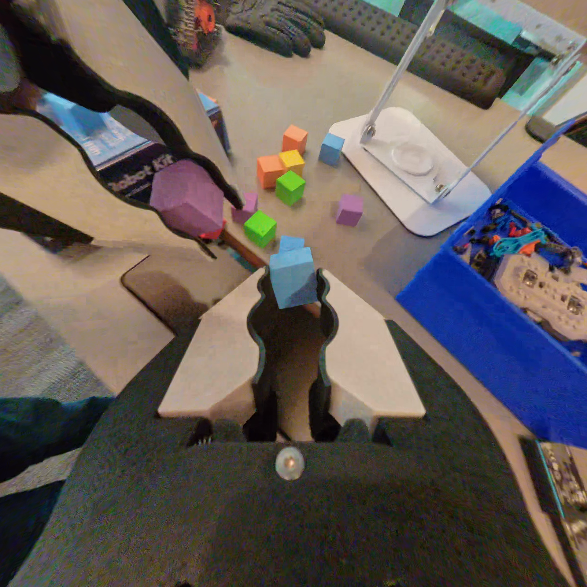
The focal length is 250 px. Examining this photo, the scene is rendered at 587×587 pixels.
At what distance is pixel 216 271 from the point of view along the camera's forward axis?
26.2cm

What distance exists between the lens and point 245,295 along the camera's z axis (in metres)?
0.106

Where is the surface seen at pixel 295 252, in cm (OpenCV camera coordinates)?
(0.1, -2.4, 14.4)

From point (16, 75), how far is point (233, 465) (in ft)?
0.464

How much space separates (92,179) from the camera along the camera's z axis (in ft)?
0.288

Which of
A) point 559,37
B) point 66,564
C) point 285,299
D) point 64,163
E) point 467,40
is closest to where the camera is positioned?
point 66,564

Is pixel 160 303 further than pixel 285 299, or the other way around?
pixel 160 303

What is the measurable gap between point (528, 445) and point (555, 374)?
104 mm

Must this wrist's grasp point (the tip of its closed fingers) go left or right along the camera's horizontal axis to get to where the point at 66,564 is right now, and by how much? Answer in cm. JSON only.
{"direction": "left", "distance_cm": 3.5}

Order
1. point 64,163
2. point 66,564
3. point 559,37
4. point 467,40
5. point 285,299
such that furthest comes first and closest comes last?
point 467,40, point 559,37, point 285,299, point 64,163, point 66,564

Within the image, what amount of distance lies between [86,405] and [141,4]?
93.4 centimetres

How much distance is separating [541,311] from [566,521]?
17.9 centimetres

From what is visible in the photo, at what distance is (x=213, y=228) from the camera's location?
13.3cm

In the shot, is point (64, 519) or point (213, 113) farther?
point (213, 113)

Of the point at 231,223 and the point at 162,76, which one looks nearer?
the point at 162,76

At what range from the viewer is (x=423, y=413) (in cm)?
6.3

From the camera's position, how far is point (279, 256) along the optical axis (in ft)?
0.477

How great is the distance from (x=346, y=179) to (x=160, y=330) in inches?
11.64

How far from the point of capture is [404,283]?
0.287 meters

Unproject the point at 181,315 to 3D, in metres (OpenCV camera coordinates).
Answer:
(-0.109, 0.021, 0.239)

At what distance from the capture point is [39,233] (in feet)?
0.272

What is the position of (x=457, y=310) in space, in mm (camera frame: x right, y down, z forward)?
(142, 15, 213)

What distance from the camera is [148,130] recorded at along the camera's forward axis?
12.6 cm

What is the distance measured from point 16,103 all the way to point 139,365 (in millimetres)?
186

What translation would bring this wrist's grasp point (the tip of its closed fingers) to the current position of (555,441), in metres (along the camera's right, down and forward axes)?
(0.238, 0.150, 0.072)

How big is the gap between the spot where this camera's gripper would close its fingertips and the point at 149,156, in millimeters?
211

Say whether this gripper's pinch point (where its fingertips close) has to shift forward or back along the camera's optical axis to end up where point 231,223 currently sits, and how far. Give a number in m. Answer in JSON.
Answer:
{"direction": "forward", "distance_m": 0.134}
